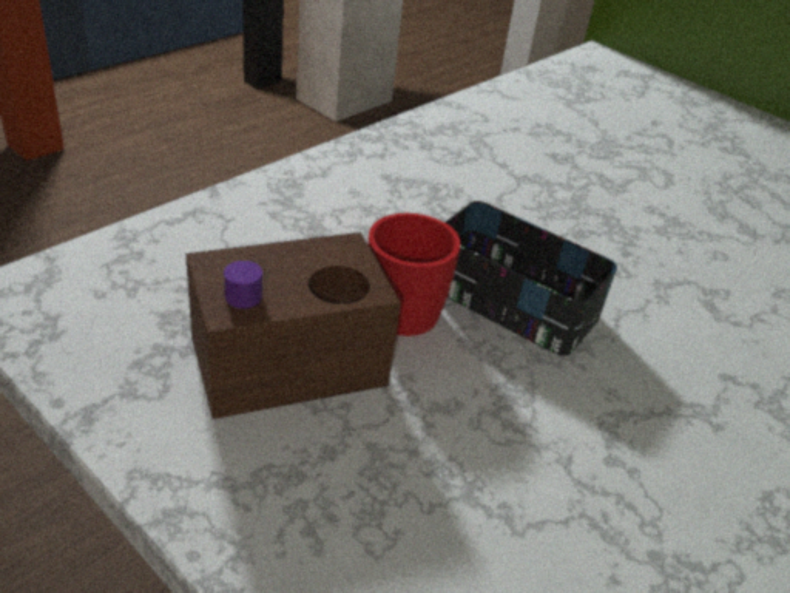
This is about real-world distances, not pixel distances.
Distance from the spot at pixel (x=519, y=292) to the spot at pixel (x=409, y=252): 9 cm
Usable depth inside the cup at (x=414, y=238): 7 cm
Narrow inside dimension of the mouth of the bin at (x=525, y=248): 7 cm
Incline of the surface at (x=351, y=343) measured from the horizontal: 90 deg
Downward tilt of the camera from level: 39 deg
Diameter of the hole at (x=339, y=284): 4 cm
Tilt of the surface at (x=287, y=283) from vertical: 90 deg
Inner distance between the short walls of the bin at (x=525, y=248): 13 cm
